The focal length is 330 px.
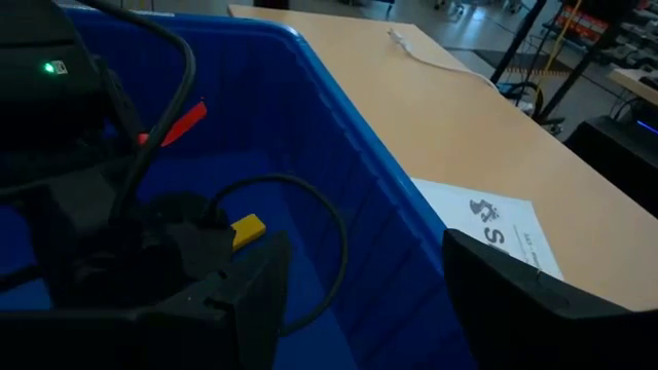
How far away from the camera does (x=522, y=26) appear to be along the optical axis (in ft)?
7.84

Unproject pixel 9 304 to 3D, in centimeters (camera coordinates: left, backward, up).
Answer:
(30.9, -31.6, -11.4)

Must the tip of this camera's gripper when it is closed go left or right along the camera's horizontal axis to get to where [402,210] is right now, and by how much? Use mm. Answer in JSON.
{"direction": "right", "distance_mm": 43}

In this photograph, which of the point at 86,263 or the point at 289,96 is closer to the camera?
the point at 86,263

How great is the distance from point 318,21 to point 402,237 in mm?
1010

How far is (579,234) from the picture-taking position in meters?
0.60

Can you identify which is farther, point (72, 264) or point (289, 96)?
point (289, 96)

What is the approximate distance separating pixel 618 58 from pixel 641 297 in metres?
2.60

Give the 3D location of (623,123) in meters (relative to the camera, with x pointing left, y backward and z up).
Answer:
(-1.375, -1.563, 0.292)

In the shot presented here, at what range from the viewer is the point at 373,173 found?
11.09 inches

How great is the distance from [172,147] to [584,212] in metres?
0.77

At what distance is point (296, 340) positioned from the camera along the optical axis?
35.7cm

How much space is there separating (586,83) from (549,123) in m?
1.82

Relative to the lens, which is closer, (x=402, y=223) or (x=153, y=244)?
(x=153, y=244)

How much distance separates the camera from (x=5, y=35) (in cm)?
16.3

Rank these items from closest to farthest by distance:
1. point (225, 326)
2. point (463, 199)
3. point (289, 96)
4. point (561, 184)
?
1. point (225, 326)
2. point (289, 96)
3. point (463, 199)
4. point (561, 184)

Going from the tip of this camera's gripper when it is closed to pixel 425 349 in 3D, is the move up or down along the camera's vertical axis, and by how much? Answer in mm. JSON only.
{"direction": "down", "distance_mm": 105}

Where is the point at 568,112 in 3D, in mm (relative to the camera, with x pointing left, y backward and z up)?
(-2036, -2865, 633)

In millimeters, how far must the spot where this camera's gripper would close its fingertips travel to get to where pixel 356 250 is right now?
217

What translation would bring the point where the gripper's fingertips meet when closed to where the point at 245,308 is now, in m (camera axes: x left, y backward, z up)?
(0.028, 0.044, -0.006)

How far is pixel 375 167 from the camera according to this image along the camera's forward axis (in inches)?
11.19

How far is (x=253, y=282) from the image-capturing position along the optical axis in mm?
69

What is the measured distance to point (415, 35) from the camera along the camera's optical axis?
4.025ft

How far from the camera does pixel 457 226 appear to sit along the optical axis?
51.9 centimetres

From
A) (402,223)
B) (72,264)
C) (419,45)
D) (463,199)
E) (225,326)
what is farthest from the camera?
(419,45)

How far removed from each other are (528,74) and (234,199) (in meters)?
3.37

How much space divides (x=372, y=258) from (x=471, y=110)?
70.5cm
